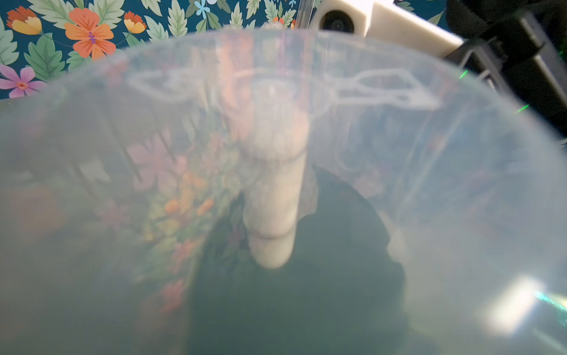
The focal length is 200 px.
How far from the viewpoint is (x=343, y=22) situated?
5.17 inches

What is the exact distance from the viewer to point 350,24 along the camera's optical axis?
13.0 cm

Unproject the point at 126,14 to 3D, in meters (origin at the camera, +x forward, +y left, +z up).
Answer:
(0.374, 0.299, 0.291)

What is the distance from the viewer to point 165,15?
420 mm

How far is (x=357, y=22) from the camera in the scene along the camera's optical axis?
12.8 centimetres

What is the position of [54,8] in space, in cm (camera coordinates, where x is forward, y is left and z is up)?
(30.9, 36.6, 25.4)

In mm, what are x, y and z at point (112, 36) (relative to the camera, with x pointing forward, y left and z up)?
(376, 328, 253)

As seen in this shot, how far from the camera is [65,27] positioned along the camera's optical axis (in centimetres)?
32.8

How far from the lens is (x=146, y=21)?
0.40 m

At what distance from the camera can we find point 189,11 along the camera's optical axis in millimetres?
447

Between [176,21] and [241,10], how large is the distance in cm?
18.3

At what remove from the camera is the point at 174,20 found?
0.44m

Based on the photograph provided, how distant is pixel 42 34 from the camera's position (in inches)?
12.37

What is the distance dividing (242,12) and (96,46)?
349 millimetres
